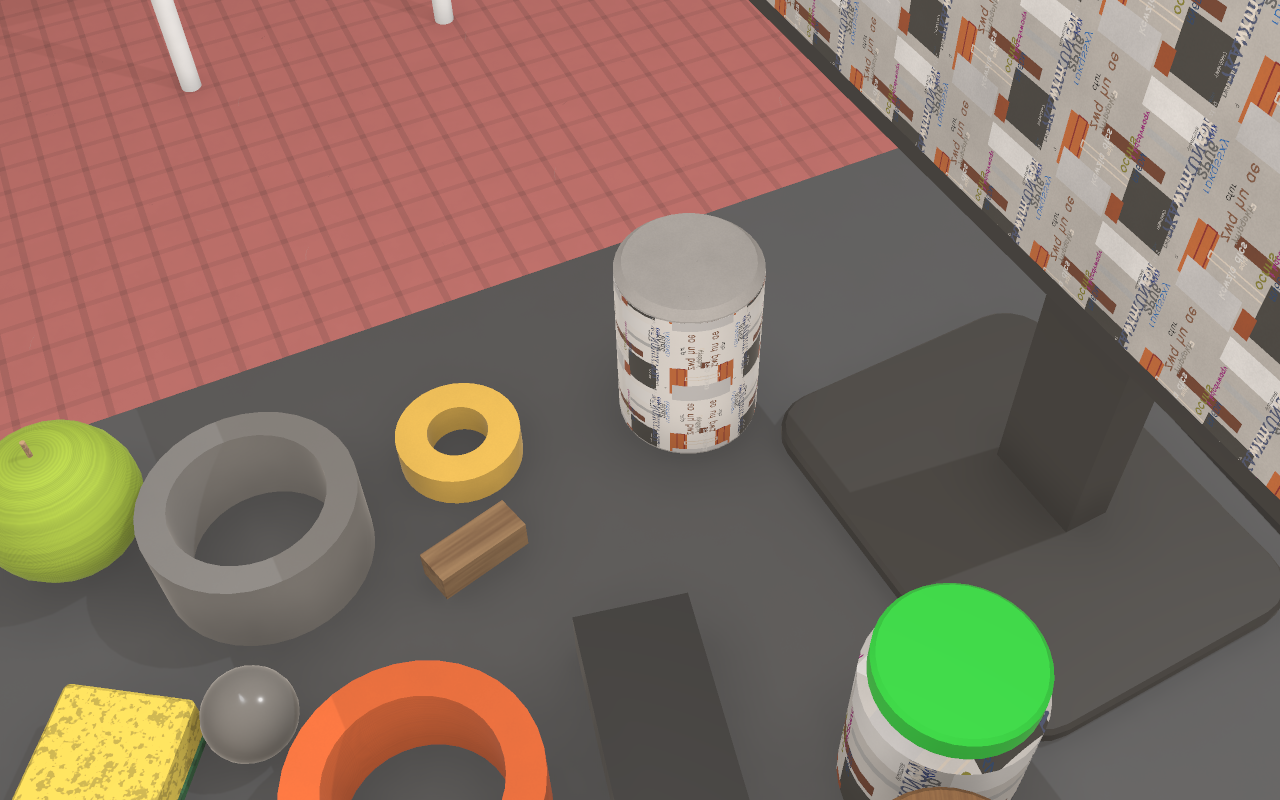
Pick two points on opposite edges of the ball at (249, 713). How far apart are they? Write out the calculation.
Physical size ≈ 4.2 cm
Endpoints: (213, 750), (285, 678)
Apparent size = √((285 - 213)² + (750 - 678)²) = 102 px
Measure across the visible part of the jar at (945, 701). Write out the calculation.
Physical size ≈ 7.7 cm
Endpoints: (945, 583), (945, 786)
Apparent size = 786 - 583 = 203 px
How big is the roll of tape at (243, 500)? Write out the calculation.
Physical size ≈ 11.5 cm
Endpoints: (206, 425), (309, 631)
Apparent size = √((309 - 206)² + (631 - 425)²) = 230 px
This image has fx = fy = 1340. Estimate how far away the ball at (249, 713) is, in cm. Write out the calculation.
Depth = focal length · physical size / apparent size = 1340 · 4.2 / 102 = 55.2 cm
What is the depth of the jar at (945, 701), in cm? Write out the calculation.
Depth = focal length · physical size / apparent size = 1340 · 7.7 / 203 = 50.8 cm
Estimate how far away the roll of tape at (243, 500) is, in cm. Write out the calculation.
Depth = focal length · physical size / apparent size = 1340 · 11.5 / 230 = 67.0 cm
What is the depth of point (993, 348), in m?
0.74
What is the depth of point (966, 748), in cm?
48.9
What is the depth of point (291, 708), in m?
0.59
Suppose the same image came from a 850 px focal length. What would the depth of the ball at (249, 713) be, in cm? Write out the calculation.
Depth = focal length · physical size / apparent size = 850 · 4.2 / 102 = 35.0 cm
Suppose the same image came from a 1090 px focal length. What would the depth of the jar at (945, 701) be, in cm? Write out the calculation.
Depth = focal length · physical size / apparent size = 1090 · 7.7 / 203 = 41.3 cm
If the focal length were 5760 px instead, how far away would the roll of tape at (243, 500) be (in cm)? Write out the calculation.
Depth = focal length · physical size / apparent size = 5760 · 11.5 / 230 = 288.0 cm
